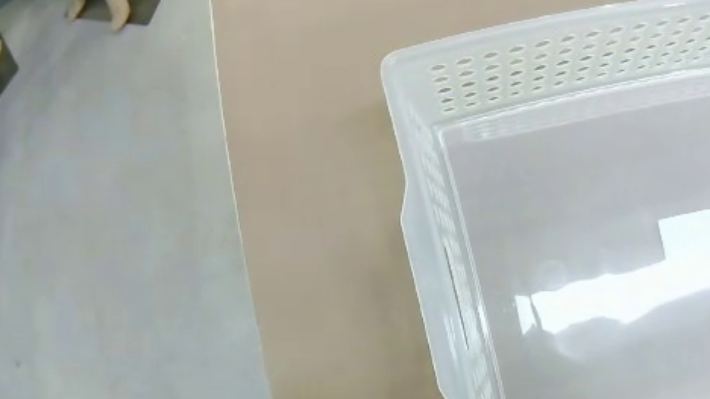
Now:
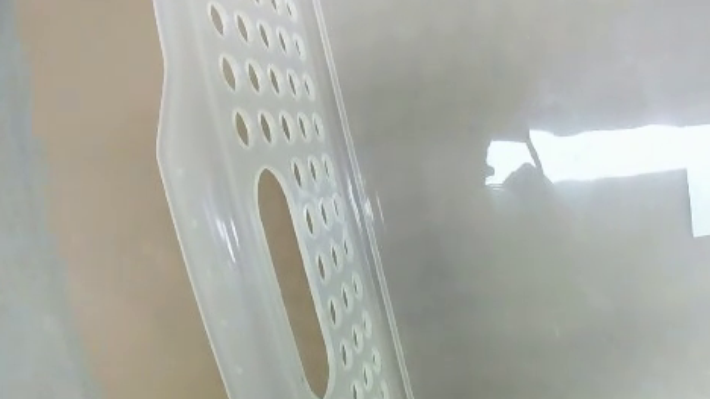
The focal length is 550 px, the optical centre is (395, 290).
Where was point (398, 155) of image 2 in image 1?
[494, 245]
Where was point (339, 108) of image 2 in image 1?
[459, 218]
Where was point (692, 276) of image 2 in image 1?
[674, 312]
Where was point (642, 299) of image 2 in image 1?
[644, 328]
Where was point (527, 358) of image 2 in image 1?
[575, 369]
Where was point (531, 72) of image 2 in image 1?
[569, 195]
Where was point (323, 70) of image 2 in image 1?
[450, 195]
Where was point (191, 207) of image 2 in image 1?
[416, 246]
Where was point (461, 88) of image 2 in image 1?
[530, 206]
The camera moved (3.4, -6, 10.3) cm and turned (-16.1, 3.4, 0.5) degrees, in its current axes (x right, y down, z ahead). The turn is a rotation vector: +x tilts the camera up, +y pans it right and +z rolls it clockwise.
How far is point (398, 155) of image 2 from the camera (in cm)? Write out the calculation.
Match in image 1: (494, 245)
Lens distortion: small
Corrected for the turn = (494, 245) rotated by (16.1, -3.4, -0.5) degrees = (465, 82)
Disparity in y = 82 - 155 = -73 px
Pixels from centre = 82 - 290 = -208 px
Depth = (focal length · move down - pixels from centre · move ahead) / disparity = (550 · (-6) - (-208) · 10.3) / (-73) = (-3300 - (-2142.4)) / (-73) = -1157.6 / (-73) = 15.9 cm
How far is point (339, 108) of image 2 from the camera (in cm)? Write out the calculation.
Match in image 1: (459, 218)
Lens distortion: too large to triangulate
Depth by eye ≈ 16.1 cm
